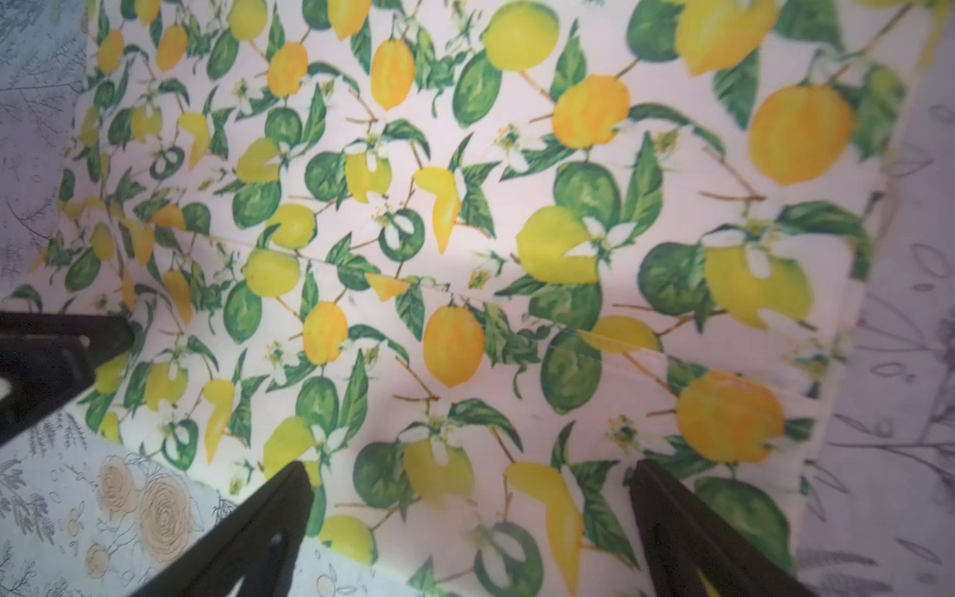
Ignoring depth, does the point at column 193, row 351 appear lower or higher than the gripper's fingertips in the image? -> higher
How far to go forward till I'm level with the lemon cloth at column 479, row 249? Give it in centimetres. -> approx. 5.2 cm
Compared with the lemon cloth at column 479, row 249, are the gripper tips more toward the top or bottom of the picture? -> bottom
